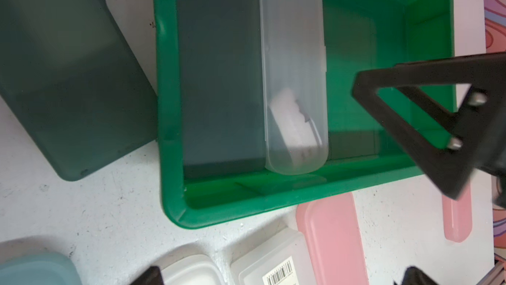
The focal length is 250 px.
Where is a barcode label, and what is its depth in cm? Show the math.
Position in the image: (283, 271)
Endpoints: (267, 284), (291, 264)
Size in the image = √((291 − 267)² + (284 − 264)²) = 31 px
Real size ≈ 2.6 cm
Distance = focal length × real size ÷ size in the image = 250 × 2.6 ÷ 31 = 21.0 cm
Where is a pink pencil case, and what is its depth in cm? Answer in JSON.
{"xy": [327, 219], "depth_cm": 26.8}
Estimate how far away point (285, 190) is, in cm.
18.2
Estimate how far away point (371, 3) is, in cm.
32.8
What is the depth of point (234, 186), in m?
0.18
